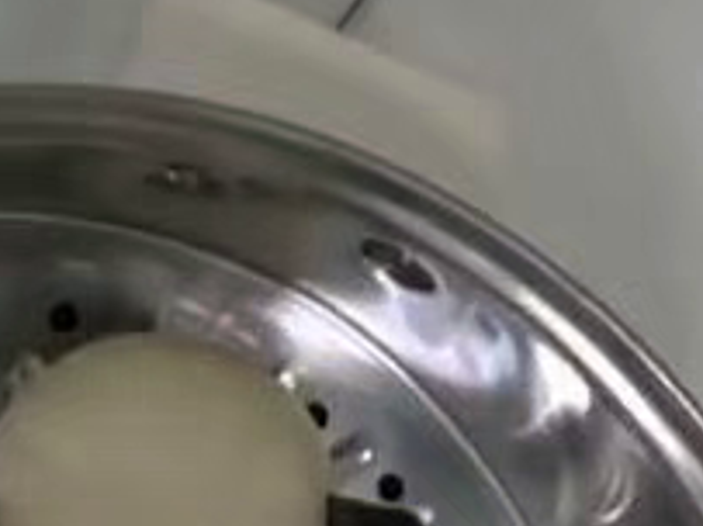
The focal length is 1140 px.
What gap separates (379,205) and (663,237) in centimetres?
27.8

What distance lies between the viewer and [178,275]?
0.840ft

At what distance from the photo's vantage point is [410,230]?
252mm

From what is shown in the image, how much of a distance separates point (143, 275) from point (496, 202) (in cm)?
23.9

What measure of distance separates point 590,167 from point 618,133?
0.02m

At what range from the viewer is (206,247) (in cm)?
25.6

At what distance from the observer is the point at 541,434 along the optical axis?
0.859 feet

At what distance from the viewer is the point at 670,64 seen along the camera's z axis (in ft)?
1.70

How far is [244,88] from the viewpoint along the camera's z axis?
0.43 metres

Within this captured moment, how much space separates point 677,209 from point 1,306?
335 mm

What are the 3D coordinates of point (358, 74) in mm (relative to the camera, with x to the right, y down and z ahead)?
(1, -73, 451)

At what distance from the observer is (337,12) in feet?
1.48

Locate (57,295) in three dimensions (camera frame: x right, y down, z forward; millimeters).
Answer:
(-67, 7, 250)

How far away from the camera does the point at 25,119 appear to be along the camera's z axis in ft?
0.77

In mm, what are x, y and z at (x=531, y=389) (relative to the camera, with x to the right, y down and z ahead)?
(37, 27, 260)

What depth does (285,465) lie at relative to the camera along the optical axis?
0.22 meters

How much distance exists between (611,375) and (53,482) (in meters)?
0.12
